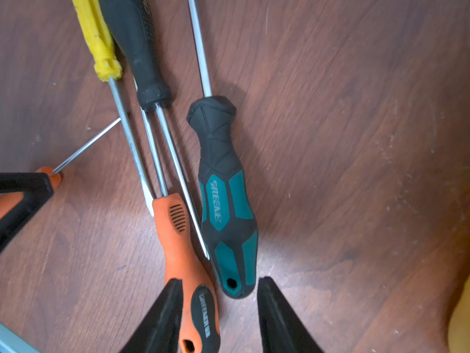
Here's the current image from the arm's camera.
Would the tool's pointing direction hit within 0.9 centimetres of the screwdriver at (228, 220)? (yes/no)
Answer:
no
Along the approach direction, how far must the gripper still advance to reach the screwdriver at (228, 220)? I need it in cm. Number only.
Answer:
2.4
